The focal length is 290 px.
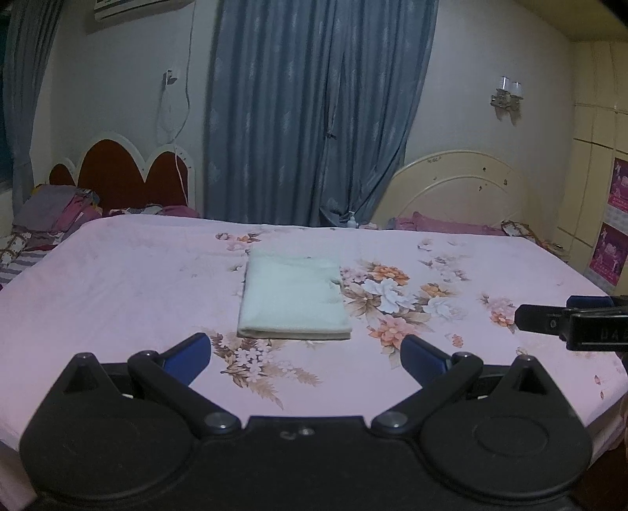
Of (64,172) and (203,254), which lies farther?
(64,172)

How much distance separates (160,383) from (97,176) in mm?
2253

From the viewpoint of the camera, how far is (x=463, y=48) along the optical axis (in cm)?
148.6

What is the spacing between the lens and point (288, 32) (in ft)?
4.63

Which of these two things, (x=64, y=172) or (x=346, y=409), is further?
(x=64, y=172)

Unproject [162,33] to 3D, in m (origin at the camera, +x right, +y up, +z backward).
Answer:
(-0.995, 1.600, -1.355)

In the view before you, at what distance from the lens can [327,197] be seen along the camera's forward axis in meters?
1.90

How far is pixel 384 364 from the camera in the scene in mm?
415

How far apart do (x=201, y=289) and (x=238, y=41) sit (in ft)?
5.58

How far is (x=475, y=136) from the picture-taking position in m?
1.78

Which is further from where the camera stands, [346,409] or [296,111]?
[296,111]

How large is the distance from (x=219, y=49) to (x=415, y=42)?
131.1 centimetres

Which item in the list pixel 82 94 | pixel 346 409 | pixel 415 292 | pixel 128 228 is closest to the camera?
pixel 346 409

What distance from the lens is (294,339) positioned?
1.498 ft

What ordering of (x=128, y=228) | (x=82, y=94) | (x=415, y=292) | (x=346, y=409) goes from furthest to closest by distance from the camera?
(x=82, y=94)
(x=128, y=228)
(x=415, y=292)
(x=346, y=409)

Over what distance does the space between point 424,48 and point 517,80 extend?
3.087 ft

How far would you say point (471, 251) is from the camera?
862mm

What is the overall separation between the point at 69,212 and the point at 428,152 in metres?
2.42

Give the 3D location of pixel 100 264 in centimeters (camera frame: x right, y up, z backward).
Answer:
(-47.8, 0.1, -55.8)

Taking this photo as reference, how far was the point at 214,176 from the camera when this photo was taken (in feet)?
5.83

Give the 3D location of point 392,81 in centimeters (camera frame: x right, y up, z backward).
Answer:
(56.9, 121.0, -160.1)

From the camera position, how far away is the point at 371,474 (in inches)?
1.78

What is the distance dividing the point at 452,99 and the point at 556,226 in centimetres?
169.6
